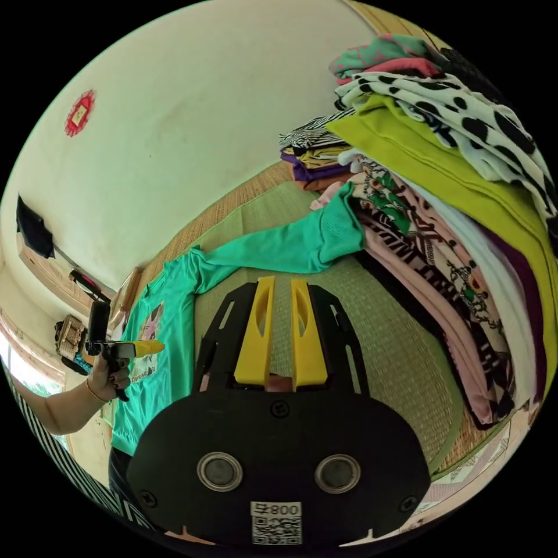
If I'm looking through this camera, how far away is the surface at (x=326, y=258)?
Estimated at 22.8 cm.
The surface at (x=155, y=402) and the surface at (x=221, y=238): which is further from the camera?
The surface at (x=221, y=238), it's more distant.
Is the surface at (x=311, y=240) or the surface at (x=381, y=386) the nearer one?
Pretty sure it's the surface at (x=381, y=386).
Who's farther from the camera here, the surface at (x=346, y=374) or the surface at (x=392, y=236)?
It's the surface at (x=392, y=236).
